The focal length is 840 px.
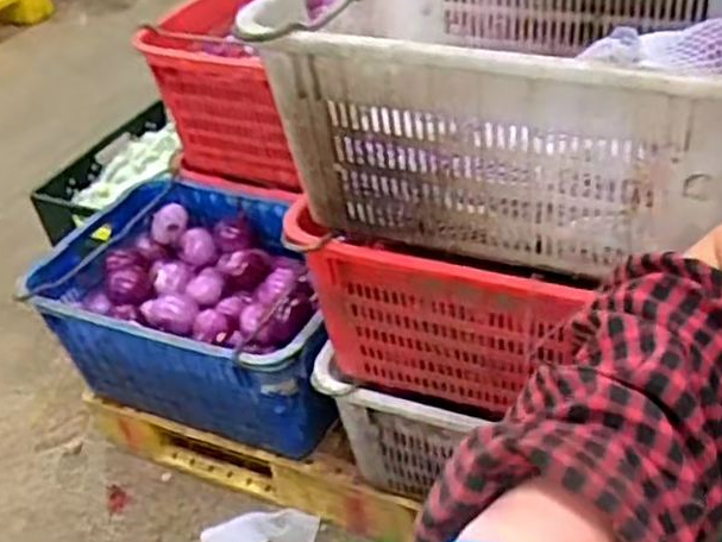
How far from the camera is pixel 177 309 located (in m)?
1.554

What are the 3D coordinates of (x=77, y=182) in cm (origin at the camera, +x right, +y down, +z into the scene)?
(-71.1, -22.3, 220.6)

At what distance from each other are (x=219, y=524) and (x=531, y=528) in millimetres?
1377

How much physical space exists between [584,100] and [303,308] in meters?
0.766

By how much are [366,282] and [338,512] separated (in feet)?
1.993

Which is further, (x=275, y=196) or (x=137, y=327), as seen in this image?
(x=275, y=196)

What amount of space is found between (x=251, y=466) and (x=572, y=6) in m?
1.040

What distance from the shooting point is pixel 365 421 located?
1301mm

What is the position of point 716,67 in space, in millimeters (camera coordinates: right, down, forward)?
(448, -257, 1029)

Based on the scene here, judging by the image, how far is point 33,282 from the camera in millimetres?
1581

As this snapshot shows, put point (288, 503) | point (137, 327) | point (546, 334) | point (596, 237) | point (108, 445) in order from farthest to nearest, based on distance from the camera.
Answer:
point (108, 445) > point (288, 503) > point (137, 327) > point (546, 334) > point (596, 237)

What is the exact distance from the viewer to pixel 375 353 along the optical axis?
47.81 inches

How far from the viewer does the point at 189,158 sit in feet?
5.828

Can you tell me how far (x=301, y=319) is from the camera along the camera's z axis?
1476mm

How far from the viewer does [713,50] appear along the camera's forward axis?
1.016 m

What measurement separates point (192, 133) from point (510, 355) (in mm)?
923

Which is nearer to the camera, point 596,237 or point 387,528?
point 596,237

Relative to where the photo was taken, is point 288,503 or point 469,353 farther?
point 288,503

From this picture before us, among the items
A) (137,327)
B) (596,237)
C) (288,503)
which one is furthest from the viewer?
(288,503)

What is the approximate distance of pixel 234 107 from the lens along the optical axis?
1.647 metres

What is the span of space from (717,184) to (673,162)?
54 millimetres

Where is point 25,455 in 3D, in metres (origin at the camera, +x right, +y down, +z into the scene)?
(-0.711, 0.396, 1.855)

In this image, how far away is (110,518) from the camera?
65.76 inches
